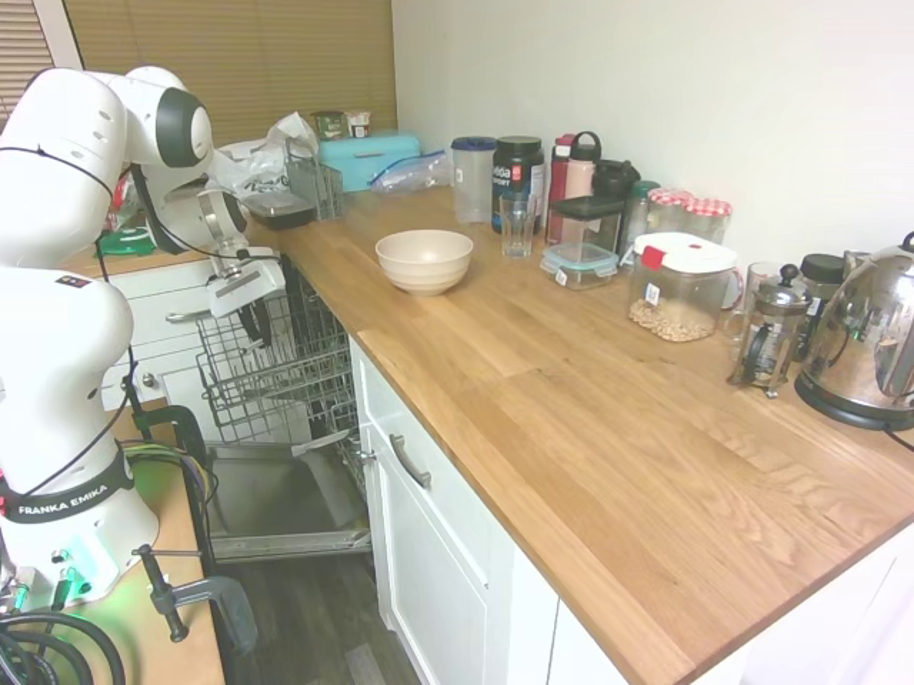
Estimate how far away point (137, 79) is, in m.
0.716
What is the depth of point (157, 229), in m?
1.048
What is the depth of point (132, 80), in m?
0.710
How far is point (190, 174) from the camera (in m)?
0.926
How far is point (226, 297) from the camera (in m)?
1.221
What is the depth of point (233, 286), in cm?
121.1
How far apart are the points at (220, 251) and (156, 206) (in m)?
0.195
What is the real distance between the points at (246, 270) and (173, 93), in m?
0.506
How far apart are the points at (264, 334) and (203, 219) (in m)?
0.267
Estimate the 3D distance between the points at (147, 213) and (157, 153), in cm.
31.4
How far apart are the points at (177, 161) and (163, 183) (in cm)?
21.5
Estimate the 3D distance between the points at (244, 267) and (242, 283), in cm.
4.0
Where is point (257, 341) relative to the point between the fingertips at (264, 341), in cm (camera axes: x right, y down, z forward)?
-1.3, 0.0, -0.7
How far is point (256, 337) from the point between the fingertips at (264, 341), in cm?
2.0
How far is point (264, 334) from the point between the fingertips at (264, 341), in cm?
2.1
